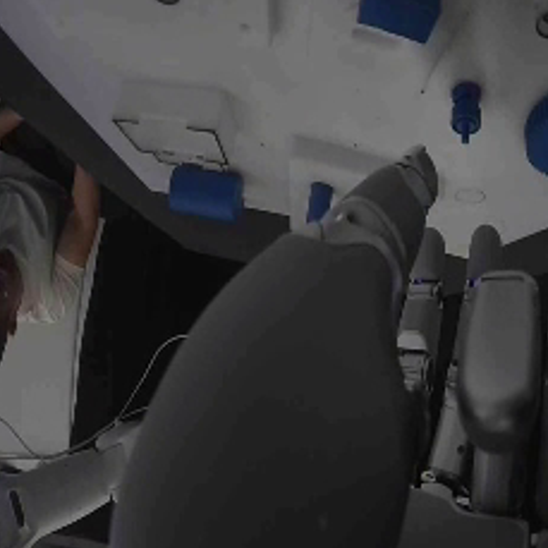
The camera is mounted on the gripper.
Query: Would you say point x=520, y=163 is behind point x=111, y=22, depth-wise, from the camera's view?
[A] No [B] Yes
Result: B
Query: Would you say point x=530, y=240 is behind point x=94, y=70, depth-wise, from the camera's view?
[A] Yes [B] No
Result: A
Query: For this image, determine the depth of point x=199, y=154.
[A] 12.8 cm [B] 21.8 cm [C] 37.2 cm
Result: B
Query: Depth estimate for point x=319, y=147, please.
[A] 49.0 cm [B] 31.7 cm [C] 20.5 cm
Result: C
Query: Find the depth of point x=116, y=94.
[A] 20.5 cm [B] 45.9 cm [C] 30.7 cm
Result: A
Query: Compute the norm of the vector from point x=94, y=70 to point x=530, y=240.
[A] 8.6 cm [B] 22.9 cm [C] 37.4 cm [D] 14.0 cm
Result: C
